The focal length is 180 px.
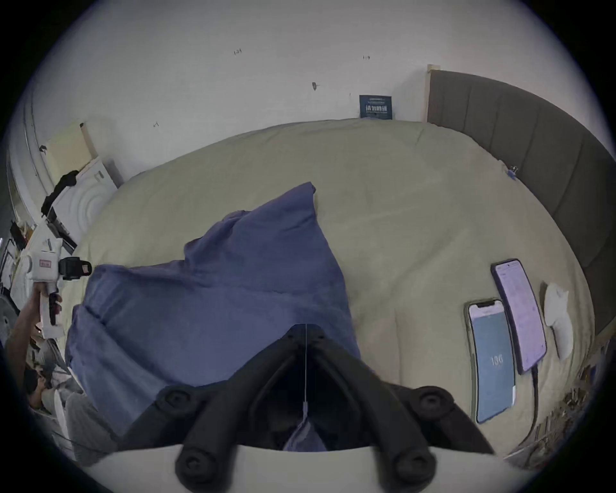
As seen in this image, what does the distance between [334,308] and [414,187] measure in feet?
0.87

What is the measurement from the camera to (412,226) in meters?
0.23

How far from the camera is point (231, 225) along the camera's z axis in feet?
0.82

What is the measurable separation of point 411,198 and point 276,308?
27.0 centimetres

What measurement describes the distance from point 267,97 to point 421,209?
91.3cm

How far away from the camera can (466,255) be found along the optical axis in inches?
7.52

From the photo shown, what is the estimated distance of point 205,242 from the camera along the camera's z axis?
0.755 feet

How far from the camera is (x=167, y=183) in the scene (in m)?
0.51

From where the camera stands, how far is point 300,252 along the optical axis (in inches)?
8.55

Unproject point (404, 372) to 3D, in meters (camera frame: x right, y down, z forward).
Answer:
(0.091, 0.119, 0.131)

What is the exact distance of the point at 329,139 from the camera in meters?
0.50

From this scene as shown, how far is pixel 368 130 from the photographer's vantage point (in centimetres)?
53.1

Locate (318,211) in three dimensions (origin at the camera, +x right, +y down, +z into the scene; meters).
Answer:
(0.016, -0.055, 0.277)

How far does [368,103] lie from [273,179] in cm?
79.3

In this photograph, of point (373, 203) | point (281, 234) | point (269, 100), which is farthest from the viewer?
point (269, 100)

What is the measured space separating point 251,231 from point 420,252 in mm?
225

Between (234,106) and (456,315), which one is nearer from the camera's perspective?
(456,315)

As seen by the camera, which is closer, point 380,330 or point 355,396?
point 355,396

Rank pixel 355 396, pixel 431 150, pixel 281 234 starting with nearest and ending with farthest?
pixel 355 396 → pixel 281 234 → pixel 431 150

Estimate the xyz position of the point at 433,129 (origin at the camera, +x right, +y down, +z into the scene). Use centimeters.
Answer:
(51.4, -47.7, 52.5)

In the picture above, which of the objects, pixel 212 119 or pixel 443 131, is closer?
pixel 443 131

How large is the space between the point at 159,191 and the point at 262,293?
60.9 cm

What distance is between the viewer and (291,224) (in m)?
0.24
